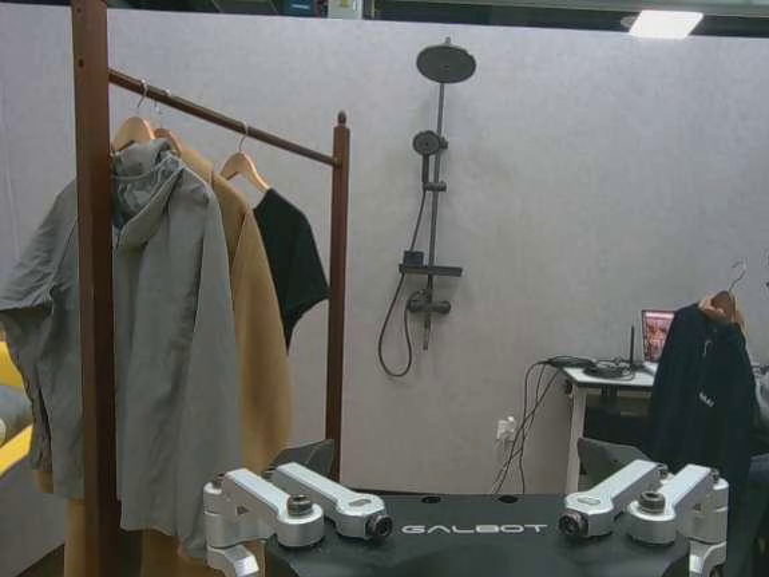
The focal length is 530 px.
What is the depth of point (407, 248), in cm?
244.1
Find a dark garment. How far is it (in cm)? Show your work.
Position in the image: (702, 400)
Opposite edges: (651, 399), (755, 411)
Size in pixels = √((755 − 651)² + (411 − 399)²) = 105 px
True size ≈ 29.1 cm
Distance from the camera = focal length × true size / size in pixels = 530 × 29.1 / 105 = 146.9 cm
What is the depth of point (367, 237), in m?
2.444
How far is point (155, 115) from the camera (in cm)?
236.5
